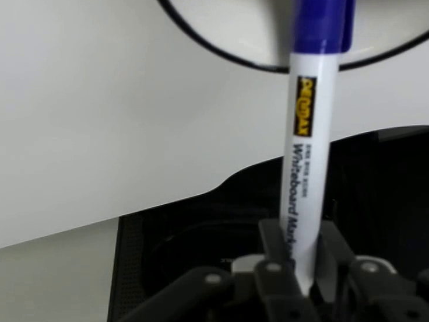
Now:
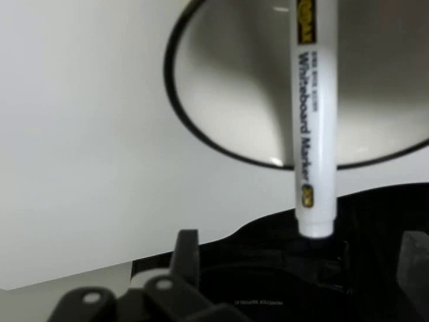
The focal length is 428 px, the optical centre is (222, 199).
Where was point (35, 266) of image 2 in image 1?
[15, 223]
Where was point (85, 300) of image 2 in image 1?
on the gripper
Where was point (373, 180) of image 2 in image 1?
[365, 123]
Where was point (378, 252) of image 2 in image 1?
[367, 210]
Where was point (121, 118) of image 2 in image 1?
[97, 44]
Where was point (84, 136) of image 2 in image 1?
[58, 67]
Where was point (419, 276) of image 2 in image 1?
on the gripper
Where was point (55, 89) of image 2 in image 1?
[22, 5]
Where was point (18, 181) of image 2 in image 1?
out of view
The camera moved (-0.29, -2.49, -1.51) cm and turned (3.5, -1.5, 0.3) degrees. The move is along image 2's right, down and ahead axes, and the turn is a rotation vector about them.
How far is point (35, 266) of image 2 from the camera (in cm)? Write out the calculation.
Same point in image 1: (15, 223)
Lens distortion: small
Without the rotation = (15, 223) rotated by (-3.5, 1.5, -0.3) degrees = (28, 250)
Parallax in y = 250 - 266 = -16 px
Pixels from centre = 250 - 199 = 51 px
Depth = (focal length × move down - pixels from centre × move ahead) / parallax = (428 × (-2.49) - 51 × (-1.51)) / (-16) = (-1065.72 - (-77.01)) / (-16) = -988.71 / (-16) = 61.8 cm
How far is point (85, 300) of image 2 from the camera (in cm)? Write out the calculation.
Same point in image 1: it moves with the camera, so can't triangulate
Estimated depth ≈ 10.9 cm
